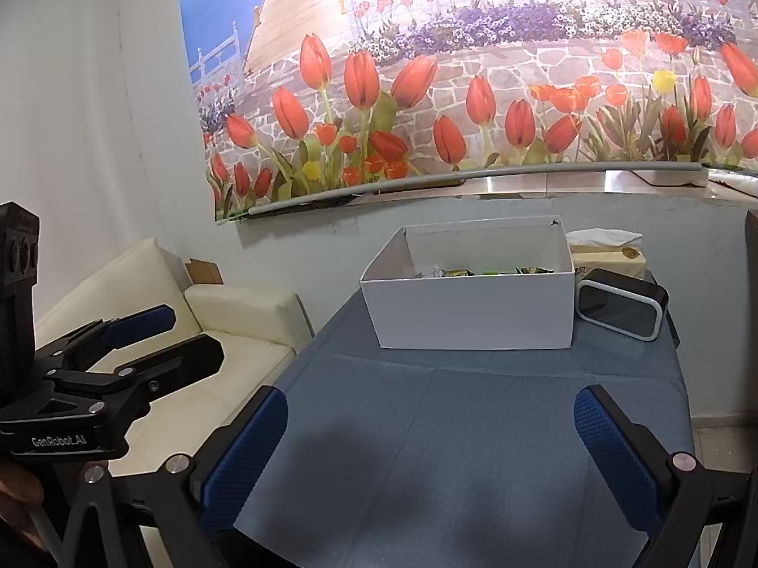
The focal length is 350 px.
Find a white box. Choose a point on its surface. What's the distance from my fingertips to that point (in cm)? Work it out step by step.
Where the fingertips would meet: pixel (430, 384), depth ≈ 12.9 cm
White box: pixel (516, 309), depth ≈ 43.4 cm
Forward = object depth - fingertip depth = 43.4 - 12.9 = 30.5 cm
Right of the fingertips ≈ 11.3 cm
Down from the fingertips ≈ -0.9 cm
Straight-line distance = √(forward² + right² + down²) = √(30.5² + 11.3² + (-0.9)²) = 32.5 cm
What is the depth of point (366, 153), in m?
0.703
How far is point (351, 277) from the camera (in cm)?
94.2
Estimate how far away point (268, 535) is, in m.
0.273
